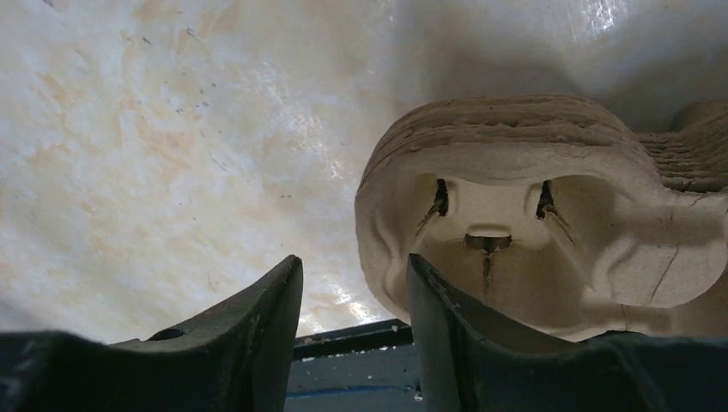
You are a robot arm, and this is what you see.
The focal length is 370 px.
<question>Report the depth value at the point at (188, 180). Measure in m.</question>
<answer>Estimated at 0.264 metres.</answer>
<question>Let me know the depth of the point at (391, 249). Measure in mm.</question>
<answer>It's 149 millimetres away.</answer>
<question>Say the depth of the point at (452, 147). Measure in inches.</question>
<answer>Somewhere near 4.6 inches.</answer>
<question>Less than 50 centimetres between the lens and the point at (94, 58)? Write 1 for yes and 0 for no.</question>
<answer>1</answer>
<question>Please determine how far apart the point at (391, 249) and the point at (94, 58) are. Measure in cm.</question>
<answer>~21.2 centimetres</answer>
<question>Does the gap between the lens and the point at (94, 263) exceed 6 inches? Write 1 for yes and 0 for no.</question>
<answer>1</answer>
